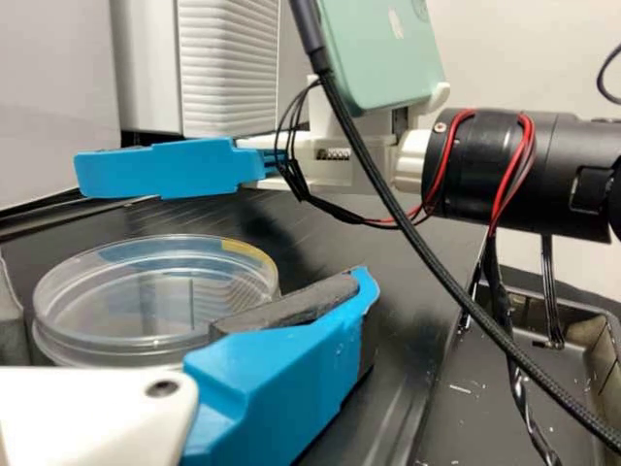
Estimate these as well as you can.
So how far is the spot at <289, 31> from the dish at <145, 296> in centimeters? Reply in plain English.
The distance from the spot at <289, 31> to the dish at <145, 296> is 52.8 cm.
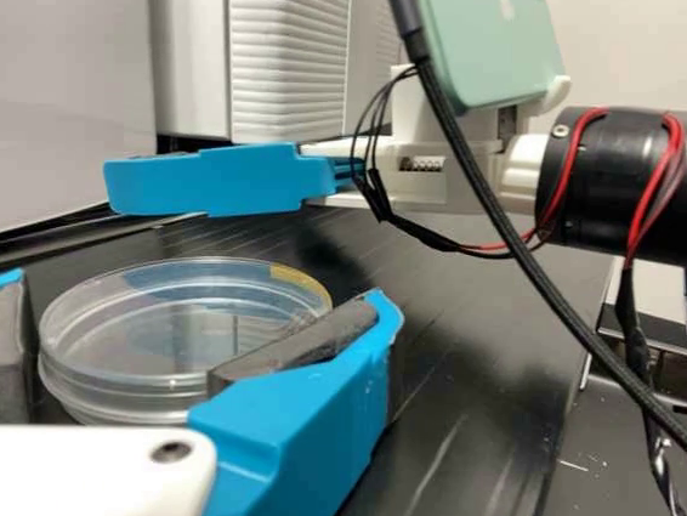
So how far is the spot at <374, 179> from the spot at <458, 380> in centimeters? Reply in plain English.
The distance from the spot at <374, 179> to the spot at <458, 380> is 8.6 cm.
